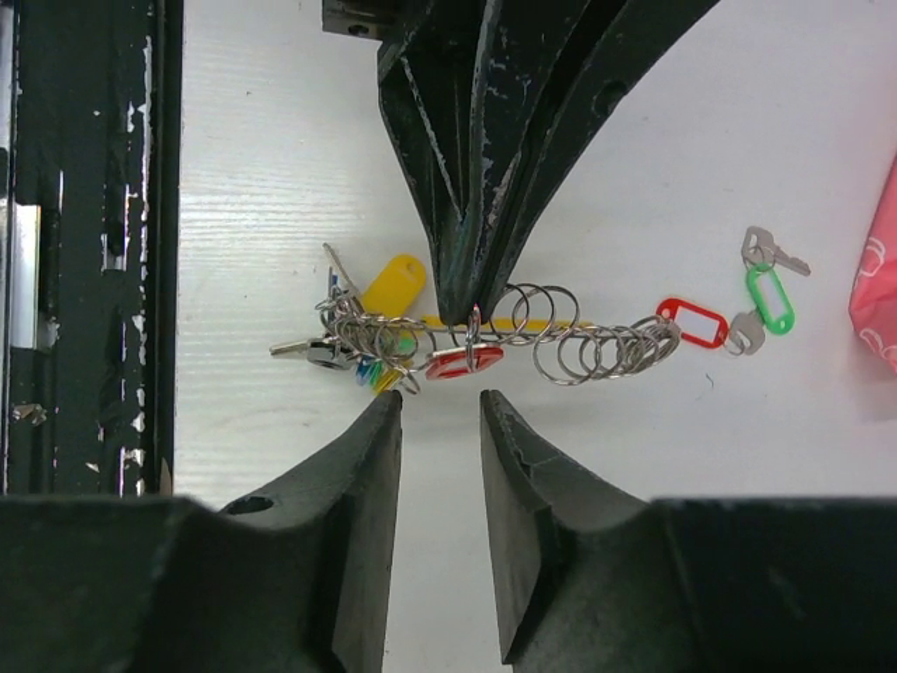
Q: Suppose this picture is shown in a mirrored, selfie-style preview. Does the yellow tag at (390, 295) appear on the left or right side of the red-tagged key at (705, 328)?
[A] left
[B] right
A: B
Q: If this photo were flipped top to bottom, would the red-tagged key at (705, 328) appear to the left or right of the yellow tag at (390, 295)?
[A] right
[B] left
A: A
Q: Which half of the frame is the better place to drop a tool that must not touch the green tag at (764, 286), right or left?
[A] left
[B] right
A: A
